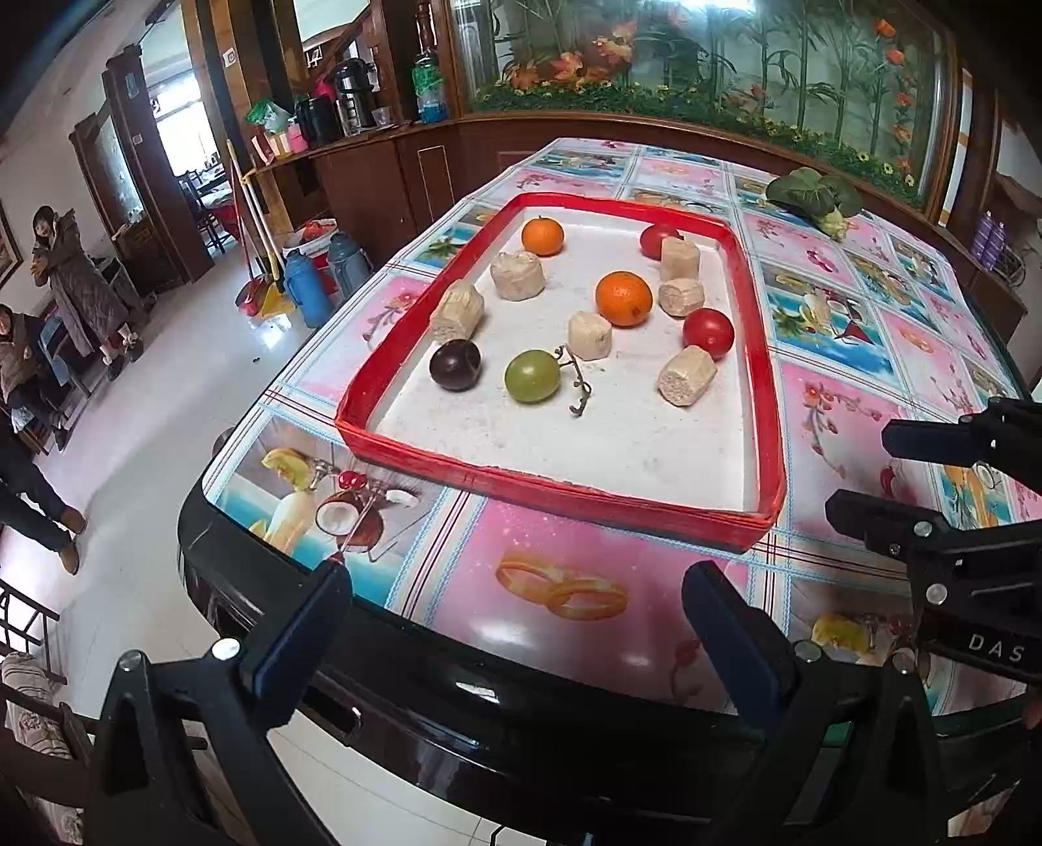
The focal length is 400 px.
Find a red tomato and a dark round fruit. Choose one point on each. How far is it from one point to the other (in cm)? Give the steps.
Red tomato: pixel (707, 327), depth ≈ 19.8 cm
Dark round fruit: pixel (457, 359), depth ≈ 20.2 cm
Offset across the image ≈ 13.9 cm
Depth offset = 20.2 - 19.8 = 0.4 cm
Straight-line distance = √(offset across the image² + depth offset²) = √(13.9² + 0.4²) = 13.9 cm
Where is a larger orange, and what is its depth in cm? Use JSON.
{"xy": [624, 295], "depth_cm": 21.9}
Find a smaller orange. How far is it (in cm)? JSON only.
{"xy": [540, 236], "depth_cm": 28.1}
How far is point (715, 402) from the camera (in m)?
0.198
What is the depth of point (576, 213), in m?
0.325
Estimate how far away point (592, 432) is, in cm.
19.2
